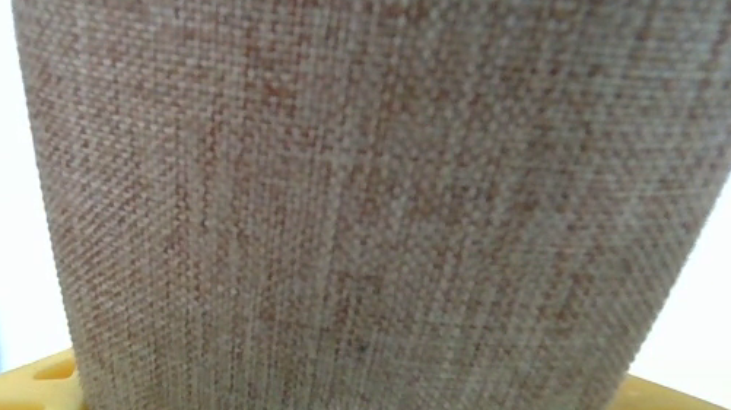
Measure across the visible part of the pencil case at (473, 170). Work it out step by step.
True size ~ 6.4 cm
Endpoints: (40, 170), (728, 170)
Apparent size = 728 - 40 = 688 px
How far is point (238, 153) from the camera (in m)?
0.051
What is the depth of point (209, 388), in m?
0.064
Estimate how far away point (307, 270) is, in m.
0.056
